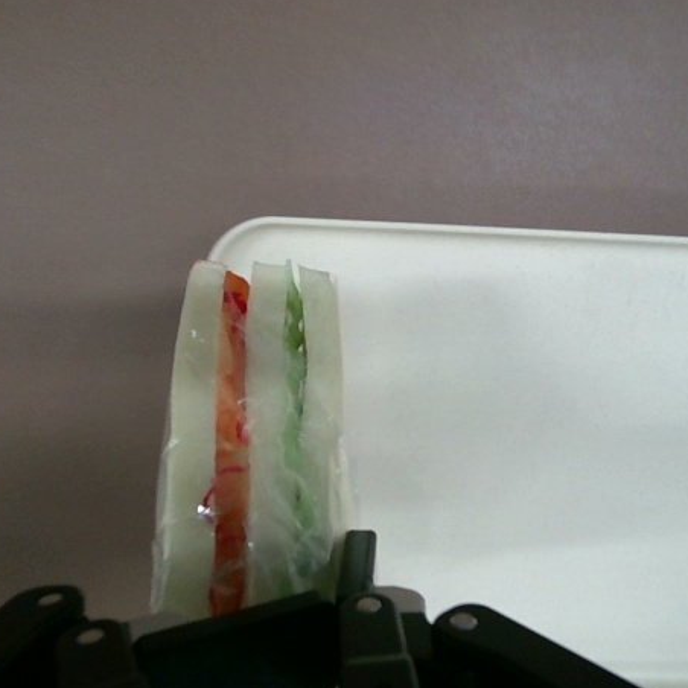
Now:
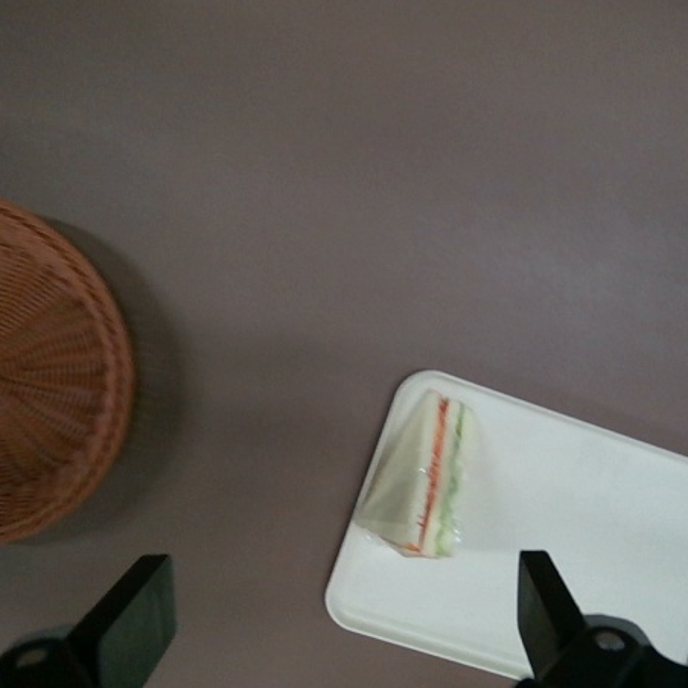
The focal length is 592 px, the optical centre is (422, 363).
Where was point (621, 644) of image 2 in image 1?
on the gripper
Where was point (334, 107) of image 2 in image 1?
out of view
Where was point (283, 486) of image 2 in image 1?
[86, 496]
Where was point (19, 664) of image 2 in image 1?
on the gripper
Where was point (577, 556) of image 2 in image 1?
[633, 478]
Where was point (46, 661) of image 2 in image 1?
on the gripper
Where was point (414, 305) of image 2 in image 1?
[179, 98]
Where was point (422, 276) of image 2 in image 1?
[171, 33]
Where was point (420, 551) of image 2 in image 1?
hidden
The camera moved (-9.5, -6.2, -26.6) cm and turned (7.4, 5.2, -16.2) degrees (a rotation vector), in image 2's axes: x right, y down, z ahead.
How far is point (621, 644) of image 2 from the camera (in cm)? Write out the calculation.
In image 1: it moves with the camera, so can't triangulate
Estimated depth ≈ 10.3 cm
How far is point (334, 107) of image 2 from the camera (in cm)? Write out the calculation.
In image 1: out of view, so can't triangulate
Estimated depth ≈ 51.3 cm
